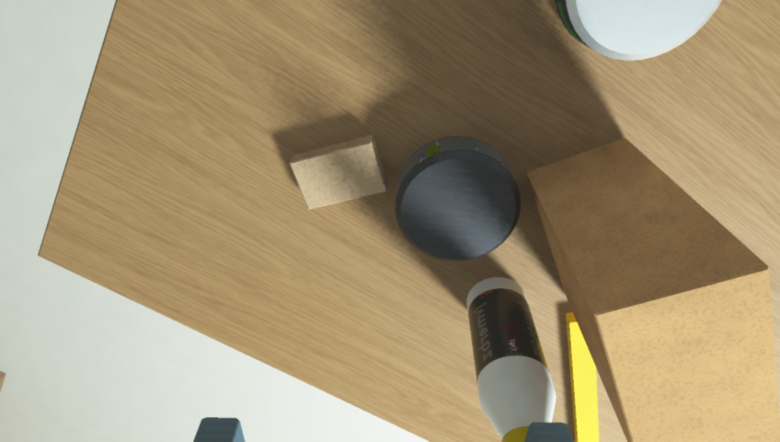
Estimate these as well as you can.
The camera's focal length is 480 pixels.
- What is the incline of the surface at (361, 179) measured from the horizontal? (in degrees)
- Approx. 0°
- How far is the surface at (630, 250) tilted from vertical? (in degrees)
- Approx. 0°
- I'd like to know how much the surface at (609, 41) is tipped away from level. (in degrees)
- Approx. 0°
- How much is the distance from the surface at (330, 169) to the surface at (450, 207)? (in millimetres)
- Approx. 87mm
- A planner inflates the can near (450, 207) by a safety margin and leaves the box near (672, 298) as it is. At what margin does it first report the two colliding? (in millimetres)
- Approx. 10mm
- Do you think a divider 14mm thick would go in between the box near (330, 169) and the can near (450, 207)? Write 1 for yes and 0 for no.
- 0
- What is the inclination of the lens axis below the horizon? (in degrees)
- Approx. 61°
